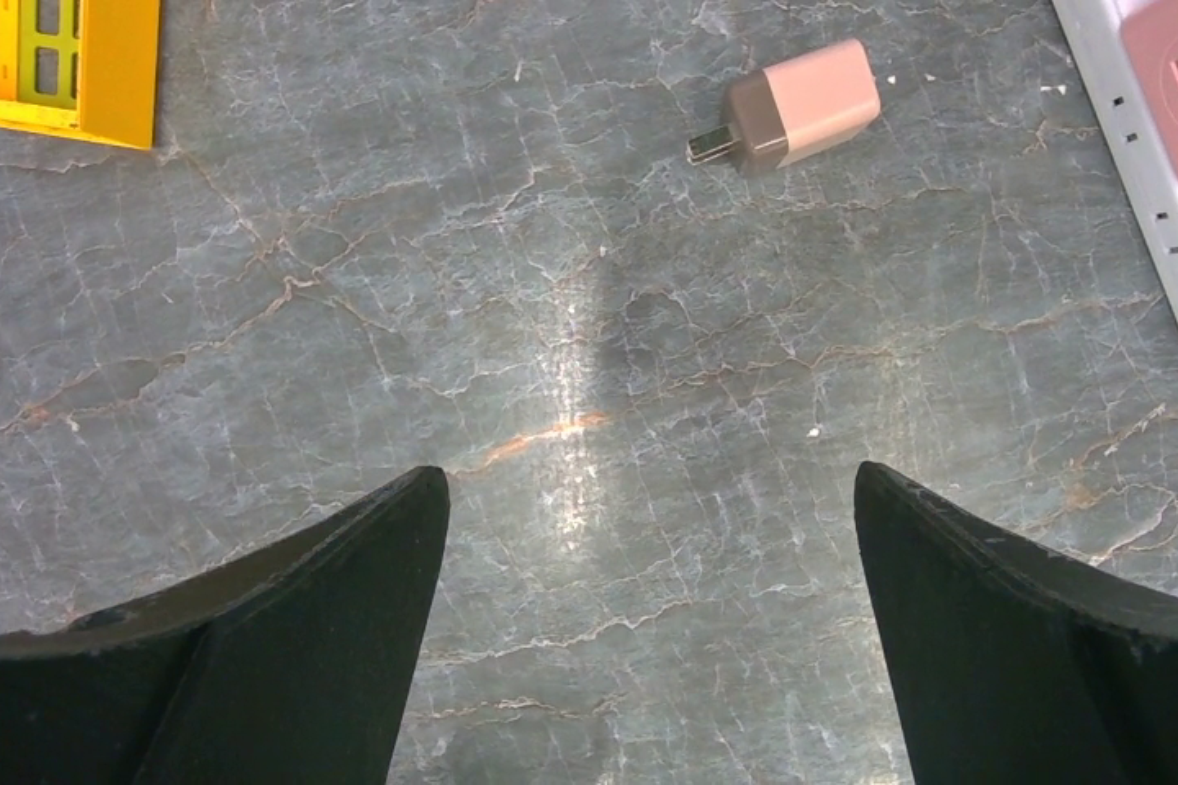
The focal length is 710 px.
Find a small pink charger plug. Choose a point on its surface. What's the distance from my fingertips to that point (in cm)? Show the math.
Where the fingertips would meet: at (648, 483), depth ≈ 14.9 cm
Small pink charger plug: at (802, 105), depth ≈ 21.9 cm
Forward = object depth − fingertip depth = 21.9 − 14.9 = 7.0 cm
Right of the fingertips ≈ 4.7 cm
Down from the fingertips ≈ -10.8 cm
Straight-line distance = √(forward² + right² + down²) = √(7.0² + 4.7² + (-10.8)²) = 13.7 cm
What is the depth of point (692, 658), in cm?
29.0
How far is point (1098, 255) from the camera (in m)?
0.260
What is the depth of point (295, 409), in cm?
28.3
